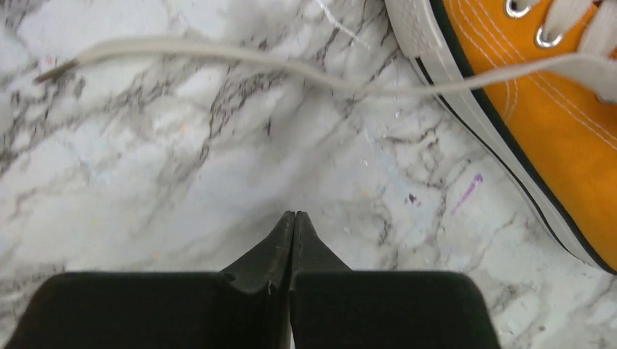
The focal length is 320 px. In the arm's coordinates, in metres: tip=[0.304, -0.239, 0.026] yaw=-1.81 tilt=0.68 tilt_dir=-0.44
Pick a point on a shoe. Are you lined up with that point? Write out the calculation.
Shoe: pixel (540, 116)
Spot straight below the gripper: (293, 210)
Gap right in the image: about 0.099 m
Gap up in the image: about 0.048 m
Image right, in the arm's axes = (cos(yaw), sin(yaw)) = (cos(-1.81), sin(-1.81)) = (-0.237, -0.972)
Image up, in the arm's axes = (-sin(yaw), cos(yaw)) = (0.972, -0.237)
Move = gap right * image right + gap up * image up = 0.099 * (-0.237, -0.972) + 0.048 * (0.972, -0.237) = (0.023, -0.108) m
Goal = tip + move = (0.304, -0.239) + (0.023, -0.108) = (0.327, -0.347) m
Distance to move = sqrt(0.023^2 + (-0.108)^2) = 0.110 m
Lined up (within 0.02 m)? 0.110 >= 0.02, so no
